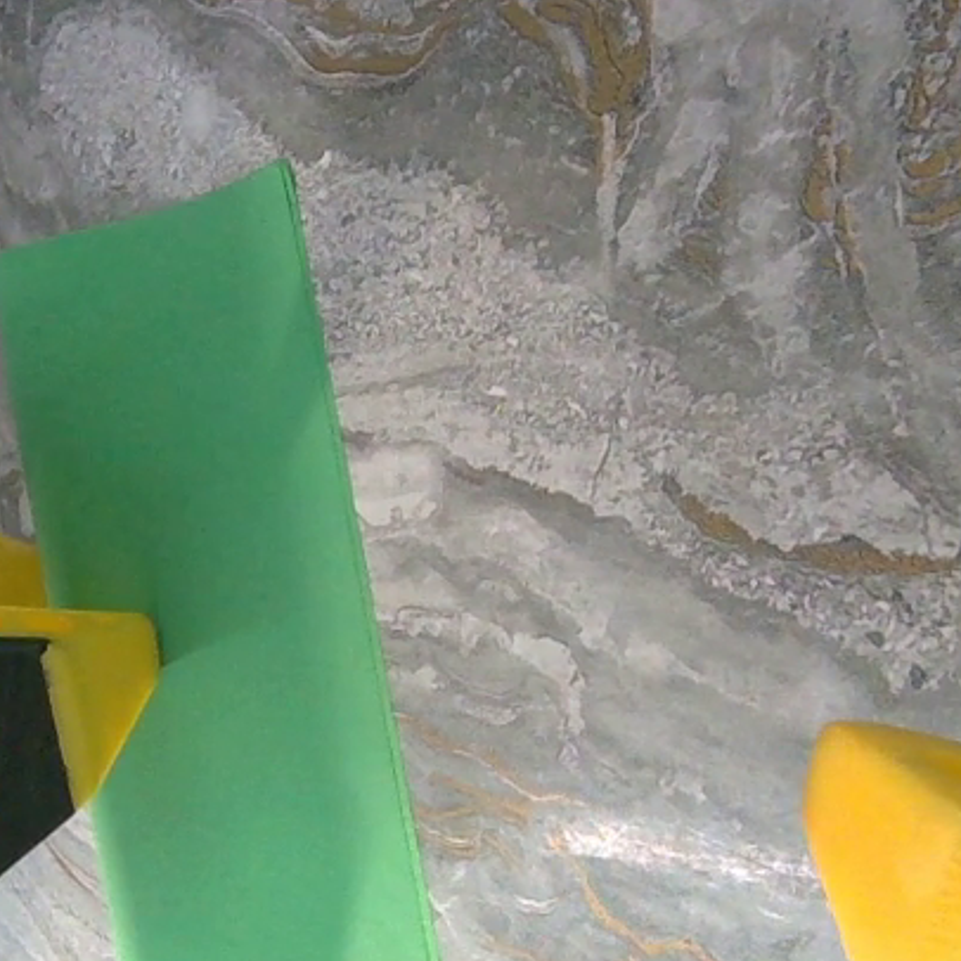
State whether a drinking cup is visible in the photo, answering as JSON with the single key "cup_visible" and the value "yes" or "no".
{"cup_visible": "no"}
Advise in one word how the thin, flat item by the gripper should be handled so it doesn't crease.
Gently
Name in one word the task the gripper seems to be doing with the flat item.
Folding
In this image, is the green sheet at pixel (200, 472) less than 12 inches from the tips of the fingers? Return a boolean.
true
